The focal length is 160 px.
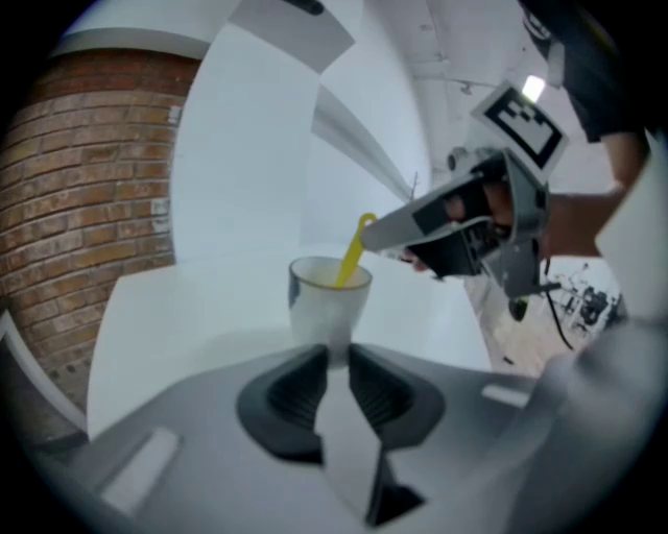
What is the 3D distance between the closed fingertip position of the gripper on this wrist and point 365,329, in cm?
10.9

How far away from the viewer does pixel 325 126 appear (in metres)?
0.70

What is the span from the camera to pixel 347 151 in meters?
0.92

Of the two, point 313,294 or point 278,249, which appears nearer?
point 313,294

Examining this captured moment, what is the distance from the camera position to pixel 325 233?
101.3 centimetres

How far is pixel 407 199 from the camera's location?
2.49 m

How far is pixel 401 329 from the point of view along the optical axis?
0.693 ft

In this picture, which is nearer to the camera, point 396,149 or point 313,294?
point 313,294

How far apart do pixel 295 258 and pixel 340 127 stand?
90.3 cm

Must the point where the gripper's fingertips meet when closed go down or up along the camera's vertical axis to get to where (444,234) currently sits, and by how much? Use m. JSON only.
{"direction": "up", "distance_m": 0.077}

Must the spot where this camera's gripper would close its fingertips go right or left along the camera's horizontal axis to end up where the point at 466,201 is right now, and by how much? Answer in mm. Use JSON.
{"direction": "right", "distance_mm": 84}

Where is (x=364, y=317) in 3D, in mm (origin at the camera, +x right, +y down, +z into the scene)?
(47, 77, 233)

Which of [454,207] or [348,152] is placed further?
[348,152]

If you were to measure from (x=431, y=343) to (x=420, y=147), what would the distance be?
2.96 meters

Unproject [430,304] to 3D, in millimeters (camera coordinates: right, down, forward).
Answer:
(200, 76, 294)

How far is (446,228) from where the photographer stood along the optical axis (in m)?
0.10

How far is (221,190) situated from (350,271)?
1.317ft

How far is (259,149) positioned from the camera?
359mm

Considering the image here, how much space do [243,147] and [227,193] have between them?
0.13 metres

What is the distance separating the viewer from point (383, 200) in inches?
66.08

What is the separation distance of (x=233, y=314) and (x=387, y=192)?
6.432ft

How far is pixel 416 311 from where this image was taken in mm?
263

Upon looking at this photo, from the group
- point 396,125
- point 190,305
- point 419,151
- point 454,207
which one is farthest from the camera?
point 419,151

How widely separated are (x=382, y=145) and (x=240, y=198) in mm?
1114

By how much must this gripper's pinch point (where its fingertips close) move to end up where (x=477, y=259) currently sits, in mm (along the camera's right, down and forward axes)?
(136, -62, 17)

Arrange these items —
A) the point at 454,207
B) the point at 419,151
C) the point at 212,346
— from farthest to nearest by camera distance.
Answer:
the point at 419,151 > the point at 212,346 > the point at 454,207

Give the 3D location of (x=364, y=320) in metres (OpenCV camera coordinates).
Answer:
(0.045, 0.080, 0.226)
